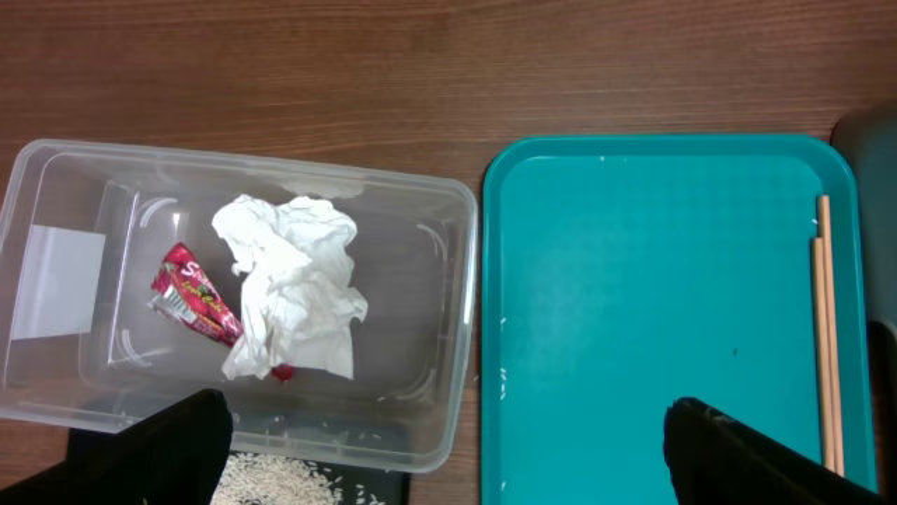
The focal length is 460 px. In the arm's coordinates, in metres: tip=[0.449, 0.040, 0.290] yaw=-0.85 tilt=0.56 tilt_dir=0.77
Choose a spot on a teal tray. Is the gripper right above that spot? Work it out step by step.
Teal tray: pixel (649, 232)
Where the gripper would land: (456, 338)
Gap right in the picture ≈ 0.162 m
Gap up in the picture ≈ 0.083 m
Picture right, in the arm's axes = (cos(yaw), sin(yaw)) = (cos(-0.85), sin(-0.85)) = (0.660, -0.751)
Picture up, in the arm's axes = (-sin(yaw), cos(yaw)) = (0.751, 0.660)
Move = gap right × picture right + gap up × picture up = 0.162 × (0.660, -0.751) + 0.083 × (0.751, 0.660) = (0.169, -0.067) m
New position = tip + move = (0.449, 0.040) + (0.169, -0.067) = (0.618, -0.027) m
Length of the move = √(0.169² + (-0.067)²) = 0.182 m
Lined up (within 0.02 m)? 0.182 ≥ 0.02, so no
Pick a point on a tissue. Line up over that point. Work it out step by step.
Tissue: pixel (288, 239)
Where the gripper would land: (456, 338)
Gap right in the picture ≈ -0.131 m
Gap up in the picture ≈ 0.068 m
Picture right, in the arm's axes = (cos(yaw), sin(yaw)) = (cos(-0.85), sin(-0.85)) = (0.660, -0.751)
Picture up, in the arm's axes = (-sin(yaw), cos(yaw)) = (0.751, 0.660)
Move = gap right × picture right + gap up × picture up = -0.131 × (0.660, -0.751) + 0.068 × (0.751, 0.660) = (-0.035, 0.143) m
New position = tip + move = (0.449, 0.040) + (-0.035, 0.143) = (0.414, 0.183) m
Length of the move = √((-0.035)² + 0.143²) = 0.147 m
Lined up already (within 0.02 m)? 0.147 ≥ 0.02, so no
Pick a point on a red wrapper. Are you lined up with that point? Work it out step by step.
Red wrapper: pixel (188, 302)
Where the gripper would land: (456, 338)
Gap right in the picture ≈ -0.210 m
Gap up in the picture ≈ 0.019 m
Picture right, in the arm's axes = (cos(yaw), sin(yaw)) = (cos(-0.85), sin(-0.85)) = (0.660, -0.751)
Picture up, in the arm's axes = (-sin(yaw), cos(yaw)) = (0.751, 0.660)
Move = gap right × picture right + gap up × picture up = -0.210 × (0.660, -0.751) + 0.019 × (0.751, 0.660) = (-0.124, 0.170) m
New position = tip + move = (0.449, 0.040) + (-0.124, 0.170) = (0.325, 0.210) m
Length of the move = √((-0.124)² + 0.170²) = 0.210 m
Lined up (within 0.02 m)? 0.210 ≥ 0.02, so no
